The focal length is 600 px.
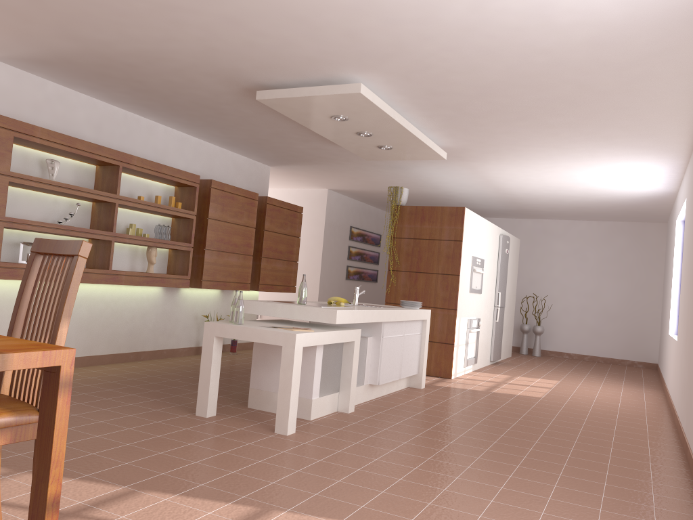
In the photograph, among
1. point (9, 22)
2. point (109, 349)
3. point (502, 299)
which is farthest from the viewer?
point (502, 299)

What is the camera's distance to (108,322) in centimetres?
587

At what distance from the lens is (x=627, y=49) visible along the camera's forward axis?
3.52 m

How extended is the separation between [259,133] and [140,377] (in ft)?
9.05

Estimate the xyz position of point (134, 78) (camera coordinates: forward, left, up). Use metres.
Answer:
(4.88, 1.72, 1.47)

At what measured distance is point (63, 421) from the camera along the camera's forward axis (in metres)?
1.69

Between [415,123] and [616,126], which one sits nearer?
[616,126]

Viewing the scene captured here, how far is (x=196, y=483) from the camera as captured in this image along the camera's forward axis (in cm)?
280

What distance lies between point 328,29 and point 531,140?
2824mm

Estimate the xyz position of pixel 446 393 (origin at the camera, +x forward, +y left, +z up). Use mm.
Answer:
(5939, -995, -1316)

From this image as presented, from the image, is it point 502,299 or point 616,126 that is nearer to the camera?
point 616,126

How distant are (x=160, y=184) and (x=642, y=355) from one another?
842 cm

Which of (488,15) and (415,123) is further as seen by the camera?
(415,123)

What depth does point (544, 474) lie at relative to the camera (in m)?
3.44

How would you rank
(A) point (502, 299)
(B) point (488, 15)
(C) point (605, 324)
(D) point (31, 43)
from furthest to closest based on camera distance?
(C) point (605, 324) > (A) point (502, 299) > (D) point (31, 43) > (B) point (488, 15)

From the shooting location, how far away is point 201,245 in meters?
6.57

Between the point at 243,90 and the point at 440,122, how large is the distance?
5.74 ft

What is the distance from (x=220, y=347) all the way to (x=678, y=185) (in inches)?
230

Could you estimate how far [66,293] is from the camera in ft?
6.67

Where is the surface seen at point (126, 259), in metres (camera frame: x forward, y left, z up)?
(5.93, 2.18, 0.00)

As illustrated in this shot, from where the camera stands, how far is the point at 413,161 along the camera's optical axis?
710 cm

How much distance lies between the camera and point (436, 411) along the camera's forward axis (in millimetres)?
4985

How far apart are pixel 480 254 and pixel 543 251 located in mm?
3835
